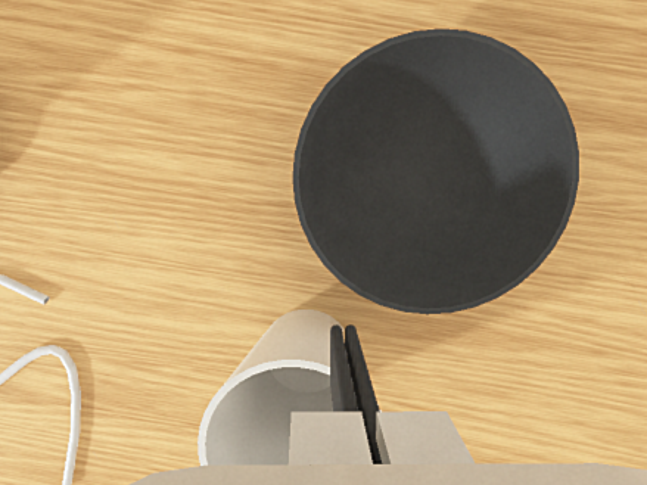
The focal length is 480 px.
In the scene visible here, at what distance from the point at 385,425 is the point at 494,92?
199mm

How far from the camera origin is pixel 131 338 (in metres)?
0.29

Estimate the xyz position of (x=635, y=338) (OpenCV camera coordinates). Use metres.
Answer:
(0.181, 0.056, 0.285)

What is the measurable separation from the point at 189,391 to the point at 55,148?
167 millimetres

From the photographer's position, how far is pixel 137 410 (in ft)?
0.98

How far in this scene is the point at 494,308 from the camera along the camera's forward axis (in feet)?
0.93

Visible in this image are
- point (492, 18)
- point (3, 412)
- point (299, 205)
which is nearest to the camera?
point (299, 205)

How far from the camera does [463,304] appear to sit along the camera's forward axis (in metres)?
0.23

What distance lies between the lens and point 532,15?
0.839ft

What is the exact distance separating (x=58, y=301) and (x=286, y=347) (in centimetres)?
17.0

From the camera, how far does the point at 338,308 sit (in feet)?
0.94

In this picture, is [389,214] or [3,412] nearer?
[389,214]

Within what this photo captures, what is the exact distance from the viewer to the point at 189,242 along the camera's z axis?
0.28m

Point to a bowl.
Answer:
[435,171]

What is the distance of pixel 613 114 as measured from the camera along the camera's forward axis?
26.4 centimetres

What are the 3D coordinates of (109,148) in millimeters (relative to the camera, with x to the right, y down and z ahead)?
(-124, -55, 271)

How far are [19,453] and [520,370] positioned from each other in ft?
1.06
